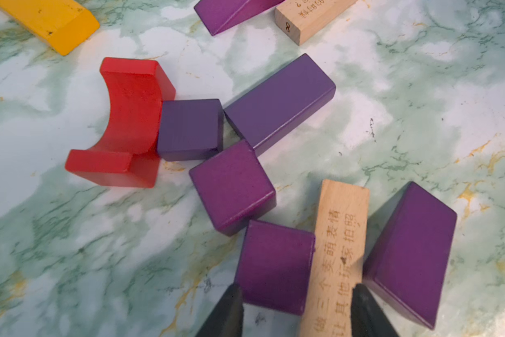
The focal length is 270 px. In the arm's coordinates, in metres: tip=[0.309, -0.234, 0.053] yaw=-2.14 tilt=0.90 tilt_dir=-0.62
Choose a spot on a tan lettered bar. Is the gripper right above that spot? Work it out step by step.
Tan lettered bar: pixel (336, 274)
Where the gripper would land: (289, 295)
Error right in the picture ≈ 0.022 m
Error up in the picture ≈ 0.007 m
Picture right, in the arm's axes = (cos(yaw), sin(yaw)) = (cos(-2.14), sin(-2.14)) = (-0.539, -0.842)
Picture up, in the arm's axes = (-sin(yaw), cos(yaw)) = (0.842, -0.539)
Move = error right · picture right + error up · picture up = 0.022 · (-0.539, -0.842) + 0.007 · (0.842, -0.539) = (-0.006, -0.022) m
New position = tip + move = (0.309, -0.234) + (-0.006, -0.022) = (0.303, -0.256) m
Length of the move = √((-0.006)² + (-0.022)²) = 0.023 m
Lined up (within 0.02 m)? 0.023 ≥ 0.02, so no
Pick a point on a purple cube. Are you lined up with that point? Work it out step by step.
Purple cube: pixel (274, 265)
Where the gripper would land: (289, 295)
Error right in the picture ≈ -0.006 m
Error up in the picture ≈ 0.010 m
Picture right, in the arm's axes = (cos(yaw), sin(yaw)) = (cos(-2.14), sin(-2.14)) = (-0.539, -0.842)
Picture up, in the arm's axes = (-sin(yaw), cos(yaw)) = (0.842, -0.539)
Move = error right · picture right + error up · picture up = -0.006 · (-0.539, -0.842) + 0.010 · (0.842, -0.539) = (0.012, 0.000) m
New position = tip + move = (0.309, -0.234) + (0.012, 0.000) = (0.321, -0.234) m
Length of the move = √(0.012² + 0.000²) = 0.012 m
Lined up (within 0.02 m)? 0.012 < 0.02, so yes
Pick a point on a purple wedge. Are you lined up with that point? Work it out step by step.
Purple wedge: pixel (411, 253)
Where the gripper would land: (289, 295)
Error right in the picture ≈ 0.056 m
Error up in the picture ≈ 0.016 m
Picture right, in the arm's axes = (cos(yaw), sin(yaw)) = (cos(-2.14), sin(-2.14)) = (-0.539, -0.842)
Picture up, in the arm's axes = (-sin(yaw), cos(yaw)) = (0.842, -0.539)
Move = error right · picture right + error up · picture up = 0.056 · (-0.539, -0.842) + 0.016 · (0.842, -0.539) = (-0.017, -0.056) m
New position = tip + move = (0.309, -0.234) + (-0.017, -0.056) = (0.292, -0.290) m
Length of the move = √((-0.017)² + (-0.056)²) = 0.059 m
Lined up (within 0.02 m)? 0.059 ≥ 0.02, so no
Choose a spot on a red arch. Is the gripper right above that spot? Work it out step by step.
Red arch: pixel (130, 117)
Where the gripper would land: (289, 295)
Error right in the picture ≈ -0.085 m
Error up in the picture ≈ 0.080 m
Picture right, in the arm's axes = (cos(yaw), sin(yaw)) = (cos(-2.14), sin(-2.14)) = (-0.539, -0.842)
Picture up, in the arm's axes = (-sin(yaw), cos(yaw)) = (0.842, -0.539)
Move = error right · picture right + error up · picture up = -0.085 · (-0.539, -0.842) + 0.080 · (0.842, -0.539) = (0.113, 0.028) m
New position = tip + move = (0.309, -0.234) + (0.113, 0.028) = (0.422, -0.206) m
Length of the move = √(0.113² + 0.028²) = 0.116 m
Lined up (within 0.02 m)? 0.116 ≥ 0.02, so no
